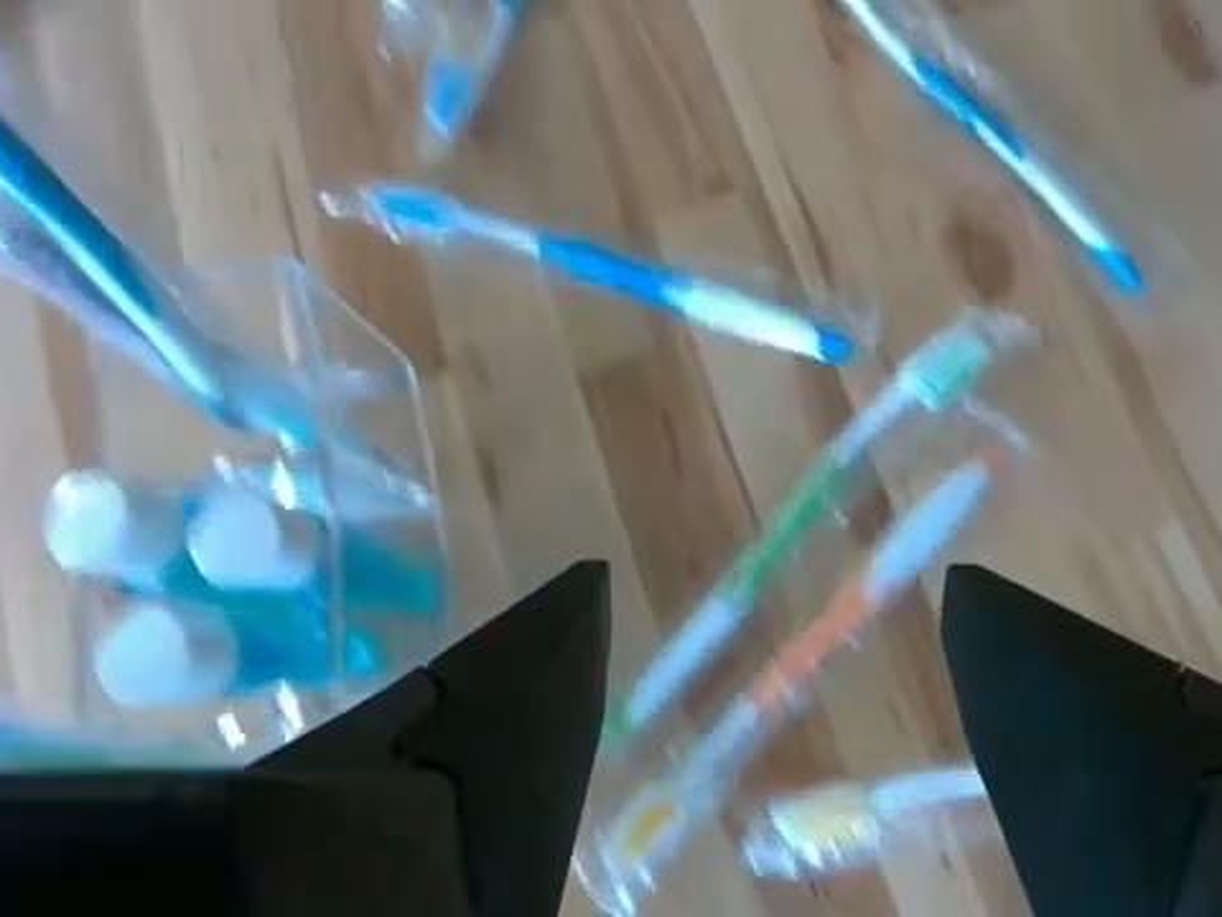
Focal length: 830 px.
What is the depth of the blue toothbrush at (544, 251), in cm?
32.6
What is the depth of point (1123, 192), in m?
0.30
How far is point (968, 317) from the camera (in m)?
0.29
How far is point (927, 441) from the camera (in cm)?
28.1
